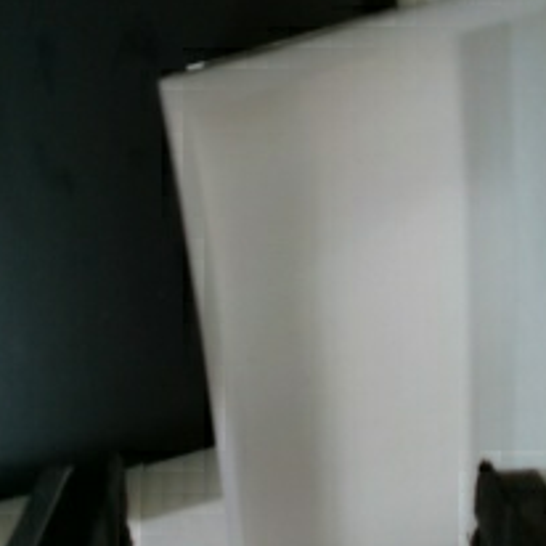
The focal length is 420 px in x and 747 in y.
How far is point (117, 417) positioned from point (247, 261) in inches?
3.29

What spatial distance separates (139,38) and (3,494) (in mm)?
150

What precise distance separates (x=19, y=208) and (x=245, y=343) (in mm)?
113

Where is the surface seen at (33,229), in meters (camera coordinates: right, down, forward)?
(-0.114, -0.012, 0.200)

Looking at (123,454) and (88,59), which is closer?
(88,59)

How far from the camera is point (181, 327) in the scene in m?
0.218

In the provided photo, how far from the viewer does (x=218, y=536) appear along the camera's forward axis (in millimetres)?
211

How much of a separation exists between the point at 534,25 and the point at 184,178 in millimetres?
181

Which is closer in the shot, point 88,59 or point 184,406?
point 88,59

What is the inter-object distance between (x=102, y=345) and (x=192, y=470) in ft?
0.194

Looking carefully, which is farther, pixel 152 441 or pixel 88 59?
pixel 152 441

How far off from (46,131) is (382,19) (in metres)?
0.162

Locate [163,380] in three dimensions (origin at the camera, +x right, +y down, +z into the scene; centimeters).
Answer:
(-5.8, 3.2, 22.2)

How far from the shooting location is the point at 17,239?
0.655 ft

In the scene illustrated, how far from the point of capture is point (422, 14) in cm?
20.4

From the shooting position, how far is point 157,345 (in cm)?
21.8

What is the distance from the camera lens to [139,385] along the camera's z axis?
8.67 inches

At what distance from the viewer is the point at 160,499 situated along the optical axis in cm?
21.2

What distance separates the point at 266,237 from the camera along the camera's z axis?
211mm

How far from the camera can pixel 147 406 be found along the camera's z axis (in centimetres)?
22.3

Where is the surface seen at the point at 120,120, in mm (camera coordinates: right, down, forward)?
(-72, -41, 199)
